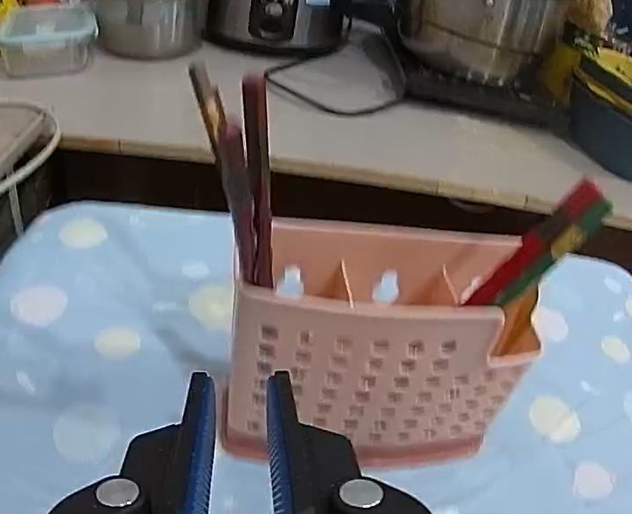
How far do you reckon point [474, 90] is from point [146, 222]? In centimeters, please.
51.6
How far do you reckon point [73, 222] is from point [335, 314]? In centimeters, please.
35.1
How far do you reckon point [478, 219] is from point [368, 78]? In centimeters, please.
31.0
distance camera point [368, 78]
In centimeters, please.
83.3
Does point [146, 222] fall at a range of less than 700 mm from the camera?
yes
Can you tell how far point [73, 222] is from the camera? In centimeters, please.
49.6
